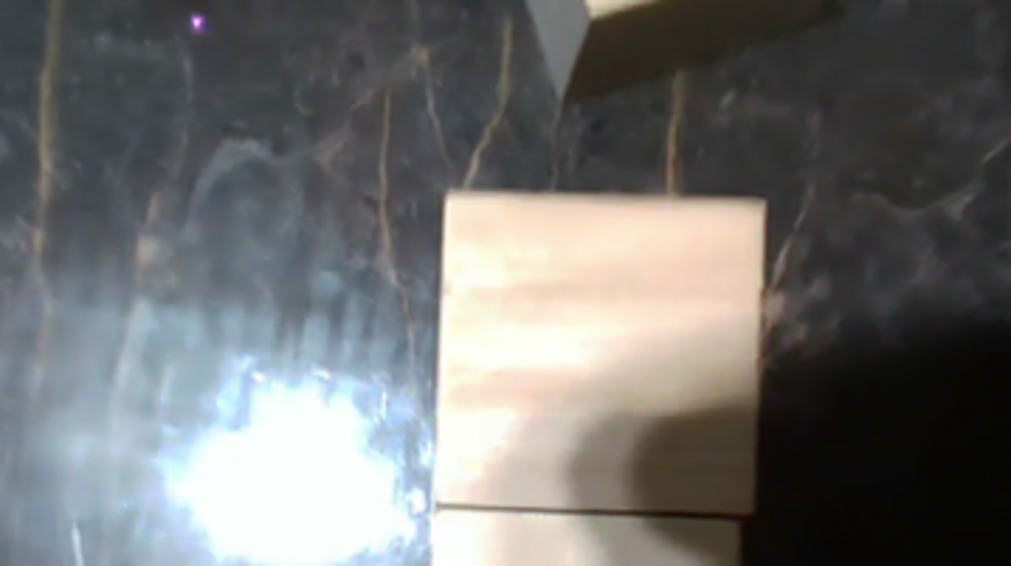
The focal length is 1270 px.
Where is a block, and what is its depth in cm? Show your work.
Position in the image: (606, 285)
Opposite edges: (441, 348), (759, 358)
Size in pixels = sqrt((759 - 441)^2 + (358 - 348)^2) = 318 px
Actual size ≈ 6.0 cm
Depth = focal length * actual size / size in pixels = 1270 * 6.0 / 318 = 24.0 cm
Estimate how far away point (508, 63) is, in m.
0.300
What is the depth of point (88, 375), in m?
0.297
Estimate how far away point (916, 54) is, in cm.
29.9
